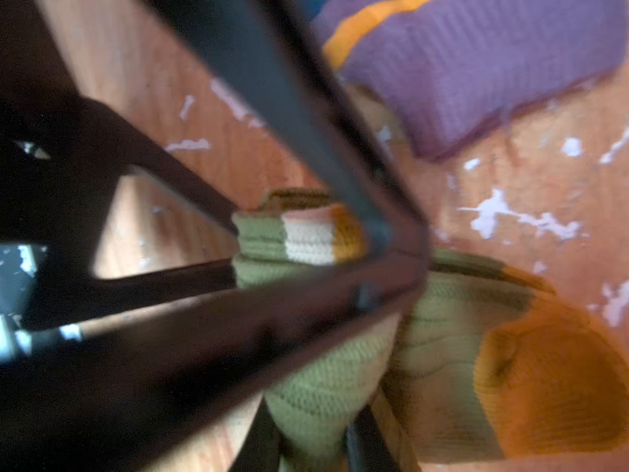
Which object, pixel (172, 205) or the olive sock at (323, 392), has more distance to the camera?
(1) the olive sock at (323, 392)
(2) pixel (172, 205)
2

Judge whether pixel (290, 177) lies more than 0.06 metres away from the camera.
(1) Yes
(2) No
1

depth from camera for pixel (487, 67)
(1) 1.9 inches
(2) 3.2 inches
2

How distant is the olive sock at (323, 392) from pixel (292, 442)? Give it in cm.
1.3 centimetres

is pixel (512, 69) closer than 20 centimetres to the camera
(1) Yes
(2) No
1

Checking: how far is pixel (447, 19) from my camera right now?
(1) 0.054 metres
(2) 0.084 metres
2

